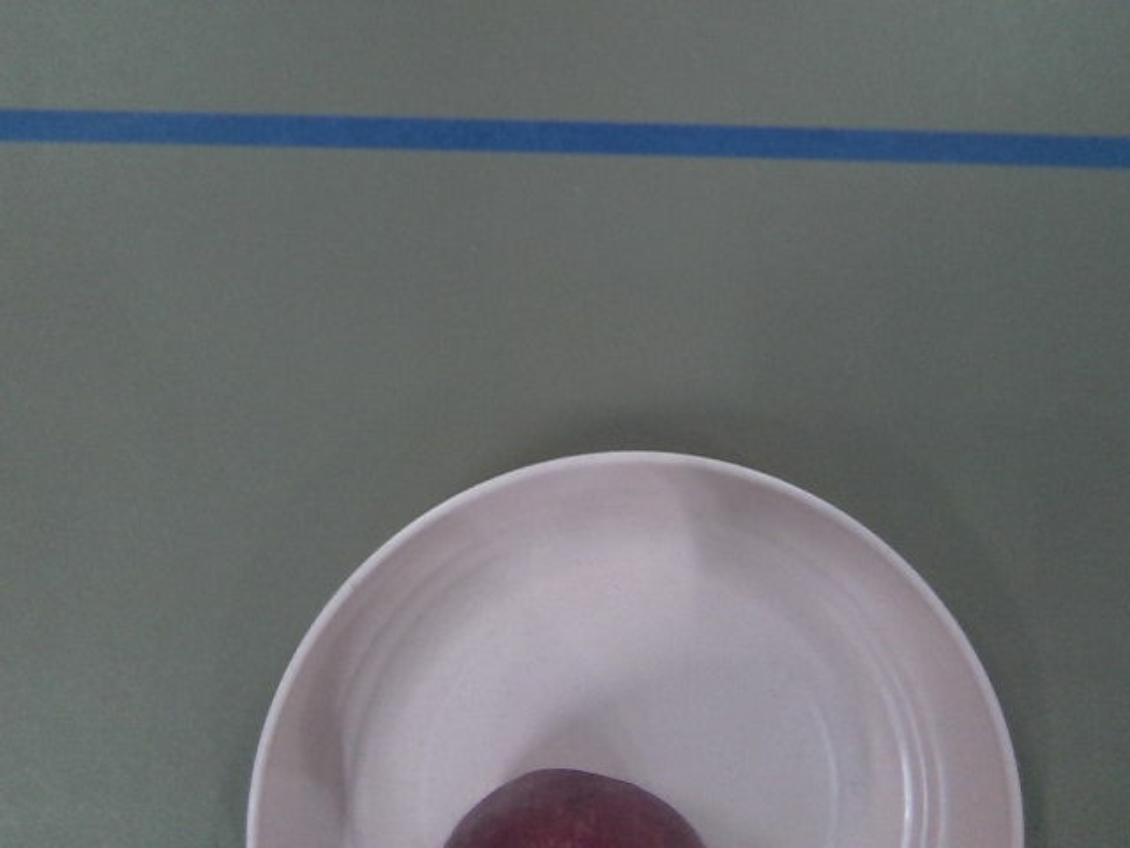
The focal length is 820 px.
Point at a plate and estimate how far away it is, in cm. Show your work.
Pixel: (668, 622)
Opposite edges: (297, 650), (971, 650)
Size in the image = 971 - 297 = 674 px
Real size: about 17.3 cm
Depth = focal length * real size / size in the image = 820 * 17.3 / 674 = 21.0 cm
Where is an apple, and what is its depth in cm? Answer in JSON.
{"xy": [551, 808], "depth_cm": 20.6}
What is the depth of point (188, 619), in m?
0.233
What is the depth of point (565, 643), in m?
0.225
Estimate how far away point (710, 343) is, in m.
0.230
